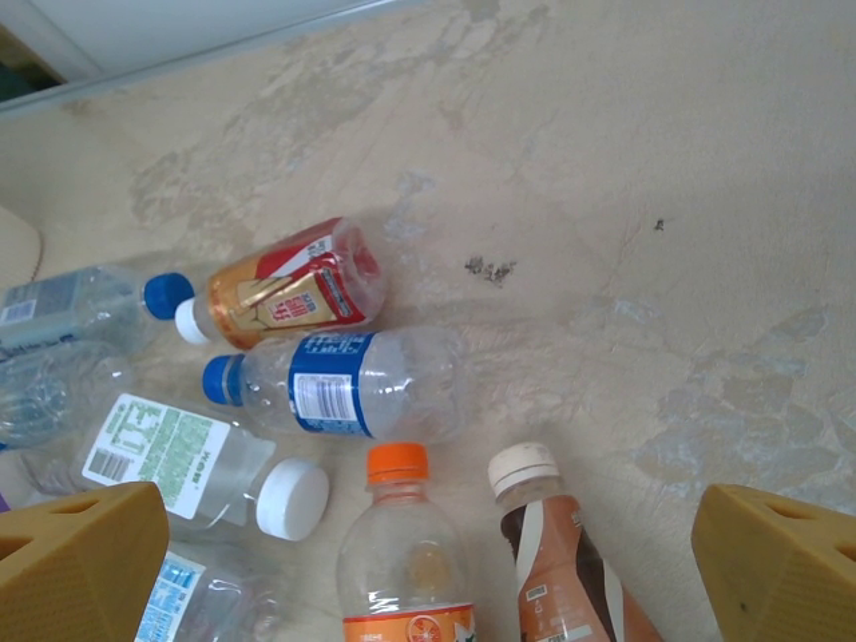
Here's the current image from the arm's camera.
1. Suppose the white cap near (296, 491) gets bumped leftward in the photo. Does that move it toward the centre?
no
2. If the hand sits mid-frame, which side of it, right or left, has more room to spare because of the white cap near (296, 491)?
right
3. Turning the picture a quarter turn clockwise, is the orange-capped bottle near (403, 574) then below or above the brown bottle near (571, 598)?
above
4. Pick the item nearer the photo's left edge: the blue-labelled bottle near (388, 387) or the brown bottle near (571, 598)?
the blue-labelled bottle
